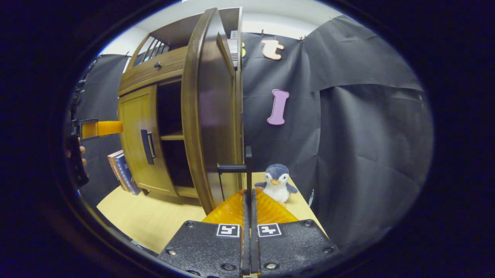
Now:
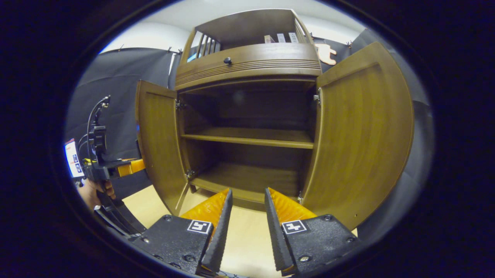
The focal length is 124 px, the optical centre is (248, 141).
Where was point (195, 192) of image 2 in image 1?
[147, 194]
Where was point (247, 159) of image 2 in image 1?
hidden
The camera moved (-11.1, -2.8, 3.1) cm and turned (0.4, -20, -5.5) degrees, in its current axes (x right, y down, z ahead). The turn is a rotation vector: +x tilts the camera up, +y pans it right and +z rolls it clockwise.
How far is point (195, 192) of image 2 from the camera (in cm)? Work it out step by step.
In image 1: (147, 194)
Lens distortion: too large to triangulate
Depth by eye ≈ 64.0 cm
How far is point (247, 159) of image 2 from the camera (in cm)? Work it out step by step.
In image 1: hidden, so can't triangulate
Depth by eye ≈ 80.7 cm
